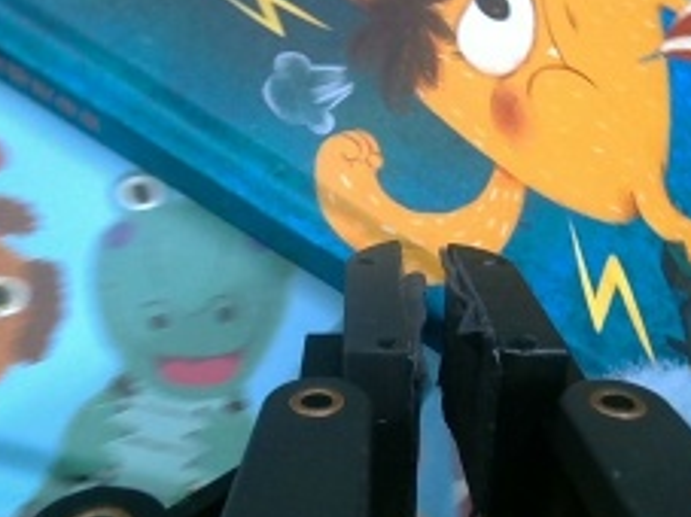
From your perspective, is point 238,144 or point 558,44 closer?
point 238,144

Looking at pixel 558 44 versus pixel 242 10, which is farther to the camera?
pixel 558 44

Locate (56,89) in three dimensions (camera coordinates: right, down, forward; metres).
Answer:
(-0.042, -0.024, 0.097)

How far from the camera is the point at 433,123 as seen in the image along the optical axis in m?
0.121

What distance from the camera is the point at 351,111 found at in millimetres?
113

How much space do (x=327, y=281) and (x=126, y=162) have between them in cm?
3.6

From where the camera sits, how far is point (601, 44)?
15.1 centimetres

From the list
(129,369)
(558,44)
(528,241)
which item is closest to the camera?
(129,369)

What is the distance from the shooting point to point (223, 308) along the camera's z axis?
0.105 metres

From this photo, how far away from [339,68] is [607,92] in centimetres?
6.6

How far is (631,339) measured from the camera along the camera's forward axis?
0.117 metres

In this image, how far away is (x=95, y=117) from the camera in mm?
98

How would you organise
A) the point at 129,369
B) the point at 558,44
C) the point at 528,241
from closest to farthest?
the point at 129,369
the point at 528,241
the point at 558,44

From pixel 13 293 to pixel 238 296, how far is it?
0.033 m

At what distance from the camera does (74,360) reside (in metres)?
0.095

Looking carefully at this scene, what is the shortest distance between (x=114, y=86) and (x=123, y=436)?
0.051 meters

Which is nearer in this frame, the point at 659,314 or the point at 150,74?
the point at 150,74

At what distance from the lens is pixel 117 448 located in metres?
0.092

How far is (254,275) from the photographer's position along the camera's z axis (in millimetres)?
108

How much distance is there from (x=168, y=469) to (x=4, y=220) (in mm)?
45

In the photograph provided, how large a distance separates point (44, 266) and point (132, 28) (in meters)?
0.038

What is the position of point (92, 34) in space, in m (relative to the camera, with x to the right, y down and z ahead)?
(-0.037, -0.033, 0.100)

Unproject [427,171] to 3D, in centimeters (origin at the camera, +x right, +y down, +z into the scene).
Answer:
(1.4, -1.5, 11.6)
